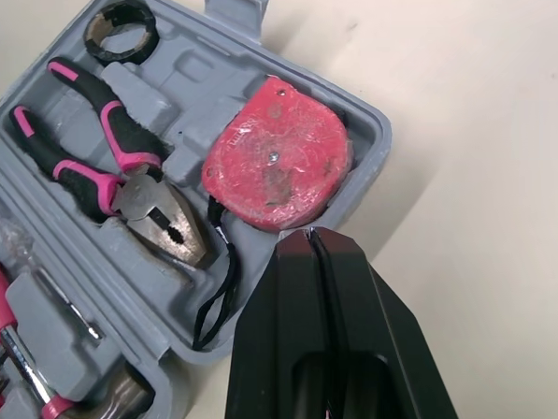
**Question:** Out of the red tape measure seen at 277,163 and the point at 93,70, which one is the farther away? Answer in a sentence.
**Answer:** Of the red tape measure seen at 277,163 and the point at 93,70, the more remote from the camera is the point at 93,70.

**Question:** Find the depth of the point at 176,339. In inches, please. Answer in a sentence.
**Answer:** From the lens, the point at 176,339 is about 5.7in away.

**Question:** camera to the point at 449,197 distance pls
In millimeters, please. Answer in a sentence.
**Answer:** Looking through the camera, the point at 449,197 is about 154mm away.

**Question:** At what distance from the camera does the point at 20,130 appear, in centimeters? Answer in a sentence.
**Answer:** The camera is separated from the point at 20,130 by 20.4cm.

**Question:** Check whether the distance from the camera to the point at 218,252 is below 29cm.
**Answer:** yes

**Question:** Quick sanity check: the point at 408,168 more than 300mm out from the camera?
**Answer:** no

